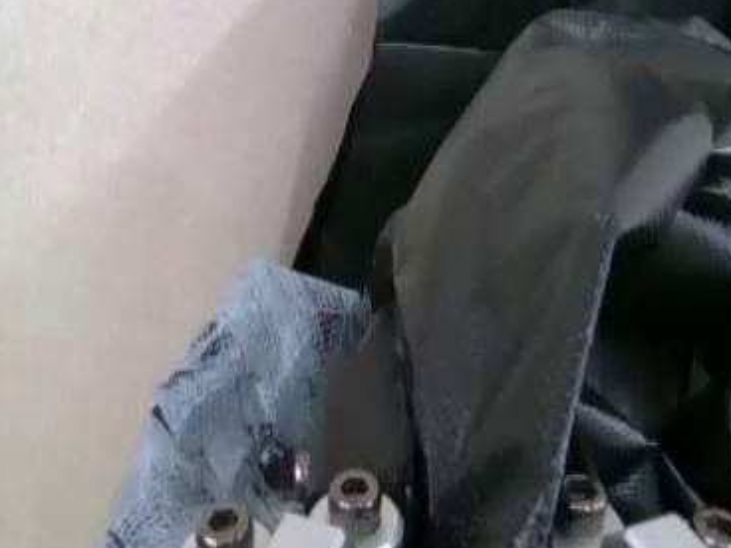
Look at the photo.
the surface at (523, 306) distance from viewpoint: 4 in
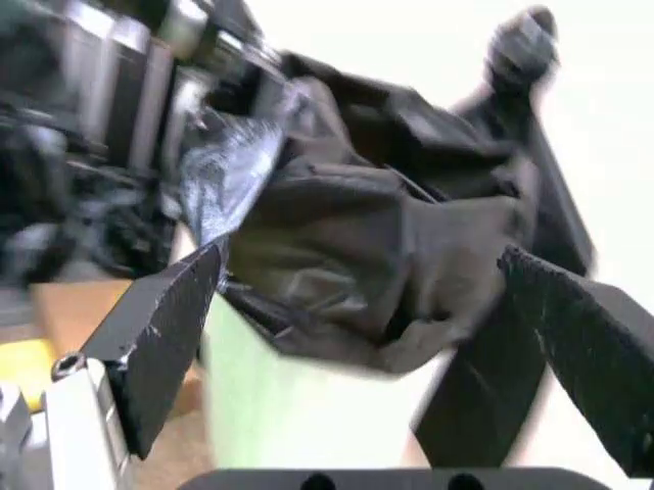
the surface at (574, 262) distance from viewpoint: 13 in
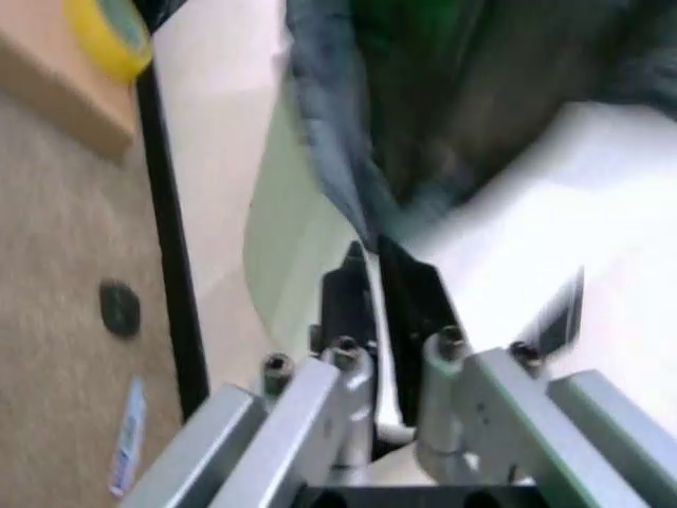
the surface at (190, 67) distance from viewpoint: 27 in
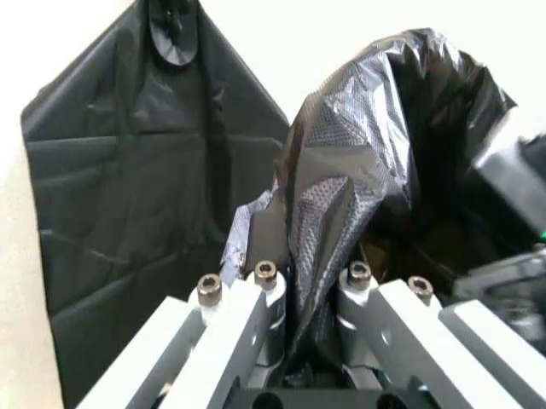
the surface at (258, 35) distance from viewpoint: 16 in
